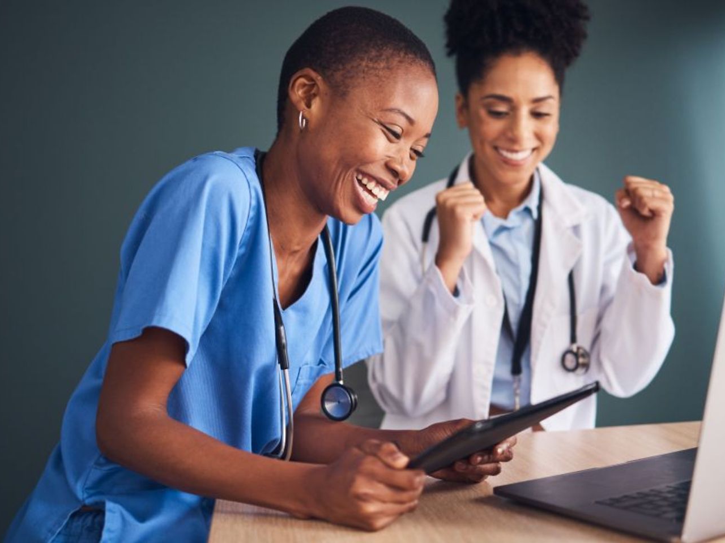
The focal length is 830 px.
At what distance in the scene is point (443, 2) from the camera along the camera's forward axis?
2.88 m

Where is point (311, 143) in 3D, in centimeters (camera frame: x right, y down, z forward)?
(-7, -17, 113)

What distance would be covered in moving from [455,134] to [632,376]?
122 cm

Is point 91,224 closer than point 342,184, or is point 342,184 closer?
point 342,184

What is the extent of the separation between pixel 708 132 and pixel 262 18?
1711 millimetres

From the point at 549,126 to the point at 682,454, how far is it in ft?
3.77

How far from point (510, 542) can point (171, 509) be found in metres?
0.45

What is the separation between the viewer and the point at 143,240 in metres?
0.99

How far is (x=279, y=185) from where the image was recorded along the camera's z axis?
1162 millimetres

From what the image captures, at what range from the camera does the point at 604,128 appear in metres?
3.04

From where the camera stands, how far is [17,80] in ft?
8.40

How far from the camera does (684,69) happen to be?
311 cm

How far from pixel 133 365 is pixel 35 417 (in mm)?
1830

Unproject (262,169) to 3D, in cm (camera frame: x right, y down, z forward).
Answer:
(-14, -15, 119)

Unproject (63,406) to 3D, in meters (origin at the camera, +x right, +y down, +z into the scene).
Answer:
(-0.93, 0.42, 2.56)

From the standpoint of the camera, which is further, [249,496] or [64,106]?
[64,106]

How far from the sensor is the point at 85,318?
259 cm

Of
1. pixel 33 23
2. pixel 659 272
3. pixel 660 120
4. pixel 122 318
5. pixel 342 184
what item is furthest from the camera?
pixel 660 120

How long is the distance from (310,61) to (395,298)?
1.01 meters

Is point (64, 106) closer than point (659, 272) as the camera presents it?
No

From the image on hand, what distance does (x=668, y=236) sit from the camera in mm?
3037

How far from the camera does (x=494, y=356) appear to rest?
1947 mm

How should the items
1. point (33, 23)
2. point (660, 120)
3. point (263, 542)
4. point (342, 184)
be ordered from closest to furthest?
point (263, 542), point (342, 184), point (33, 23), point (660, 120)
